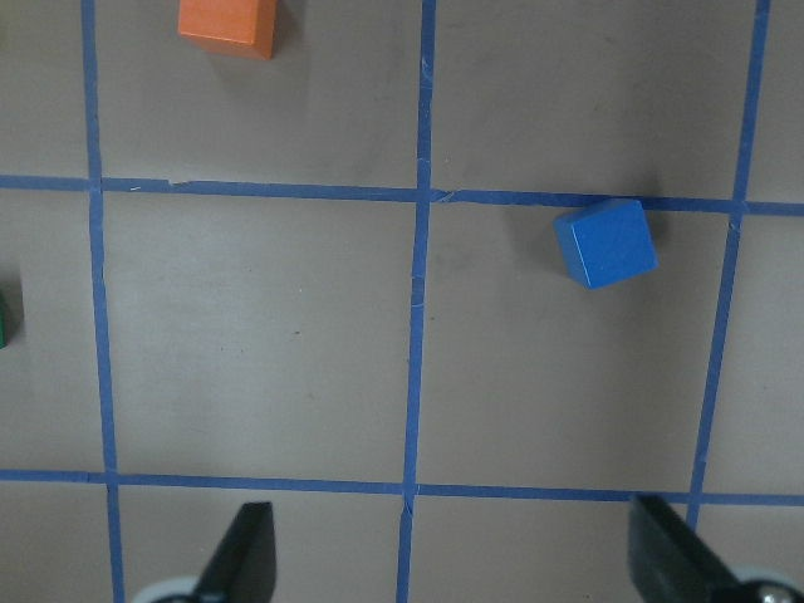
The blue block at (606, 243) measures 6.3 centimeters across.
